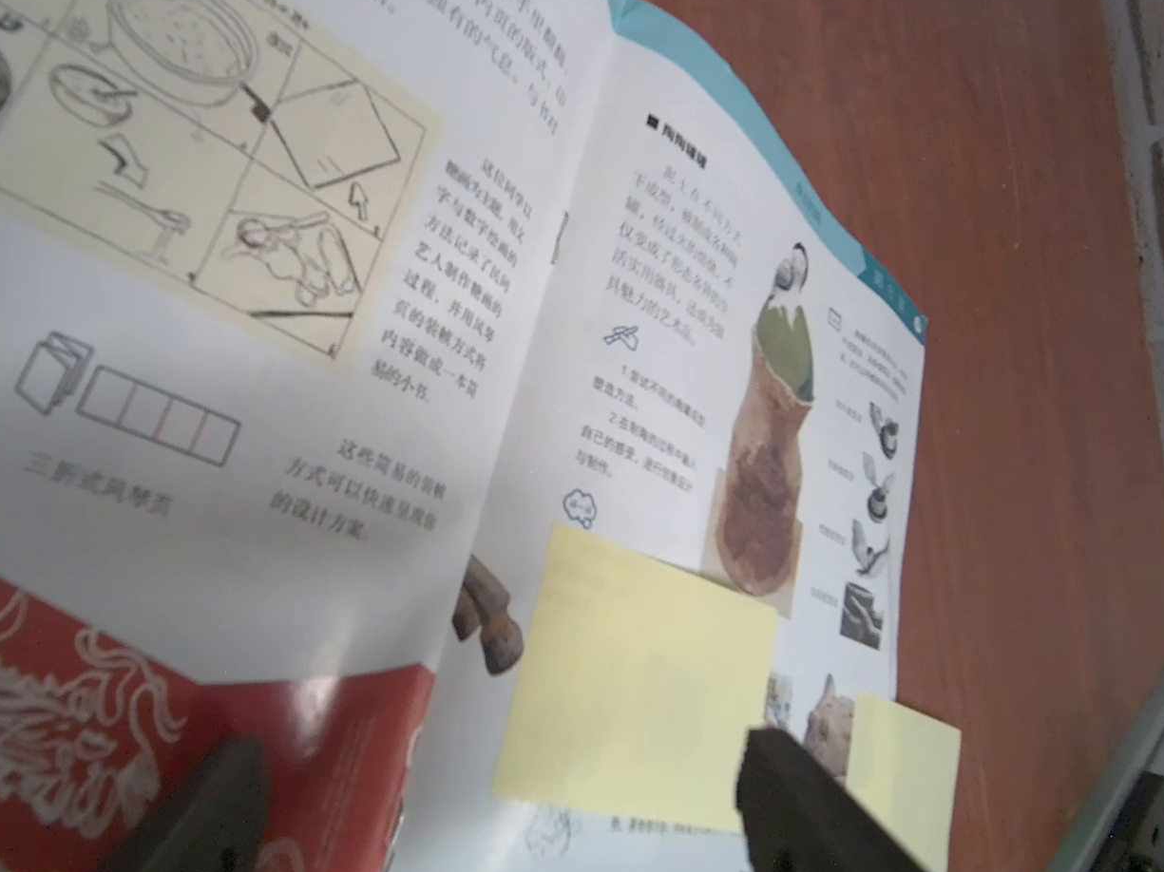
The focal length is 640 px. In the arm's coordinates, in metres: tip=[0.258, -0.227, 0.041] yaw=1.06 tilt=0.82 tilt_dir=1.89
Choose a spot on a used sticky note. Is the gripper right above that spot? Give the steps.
Used sticky note: pixel (652, 649)
Where the gripper would land: (422, 683)
Gap right in the picture ~ 0.060 m
Gap up in the picture ~ -0.004 m
Picture right, in the arm's axes = (cos(yaw), sin(yaw)) = (cos(1.06), sin(1.06)) = (0.489, 0.872)
Picture up, in the arm's axes = (-sin(yaw), cos(yaw)) = (-0.872, 0.489)
Move = gap right * picture right + gap up * picture up = 0.060 * (0.489, 0.872) + (-0.004) * (-0.872, 0.489) = (0.033, 0.050) m
New position = tip + move = (0.258, -0.227) + (0.033, 0.050) = (0.291, -0.177) m
Distance to move = sqrt(0.033**2 + 0.050**2) = 0.060 m
Lined up (within 0.02 m)? 0.060 >= 0.02, so no
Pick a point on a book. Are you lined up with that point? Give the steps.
Book: pixel (209, 249)
Where the gripper would land: (422, 683)
Gap right in the picture ~ -0.040 m
Gap up in the picture ~ 0.071 m
Picture right, in the arm's axes = (cos(yaw), sin(yaw)) = (cos(1.06), sin(1.06)) = (0.489, 0.872)
Picture up, in the arm's axes = (-sin(yaw), cos(yaw)) = (-0.872, 0.489)
Move = gap right * picture right + gap up * picture up = -0.040 * (0.489, 0.872) + 0.071 * (-0.872, 0.489) = (-0.081, 0.000) m
New position = tip + move = (0.258, -0.227) + (-0.081, 0.000) = (0.177, -0.227) m
Distance to move = sqrt((-0.081)**2 + 0.000**2) = 0.081 m
Lined up (within 0.02 m)? 0.081 >= 0.02, so no
